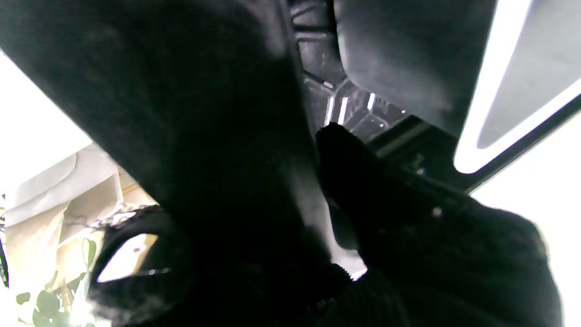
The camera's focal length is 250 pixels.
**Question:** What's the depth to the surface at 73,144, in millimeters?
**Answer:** Roughly 377 mm from the viewpoint.

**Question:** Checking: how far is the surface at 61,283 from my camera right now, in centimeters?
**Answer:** Looks like 51.4 cm.

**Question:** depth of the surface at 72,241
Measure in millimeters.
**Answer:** It's 553 mm away.

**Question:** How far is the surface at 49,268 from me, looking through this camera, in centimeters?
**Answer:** That's 53.3 cm.

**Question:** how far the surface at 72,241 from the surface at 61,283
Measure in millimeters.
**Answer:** 87 mm

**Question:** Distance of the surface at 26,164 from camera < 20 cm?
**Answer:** no

